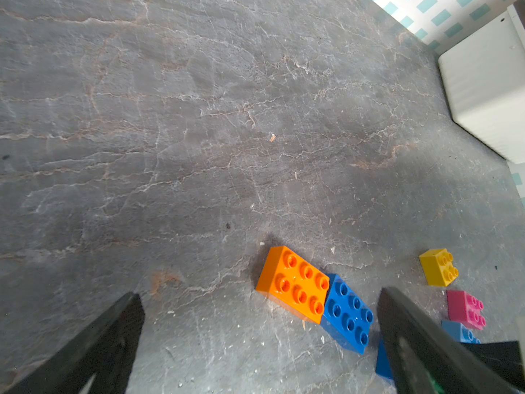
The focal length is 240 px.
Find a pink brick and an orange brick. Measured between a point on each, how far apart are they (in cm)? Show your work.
Pink brick: at (466, 307), depth ≈ 28.0 cm
Orange brick: at (293, 283), depth ≈ 17.1 cm
Offset across the image ≈ 22.7 cm
Depth offset = 28.0 - 17.1 = 10.9 cm
Distance = √(offset across the image² + depth offset²) = √(22.7² + 10.9²) = 25.2 cm
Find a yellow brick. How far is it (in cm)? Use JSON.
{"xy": [438, 267], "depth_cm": 27.6}
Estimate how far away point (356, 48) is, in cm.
36.5
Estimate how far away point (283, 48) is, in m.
0.274
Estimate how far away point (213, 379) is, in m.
0.146
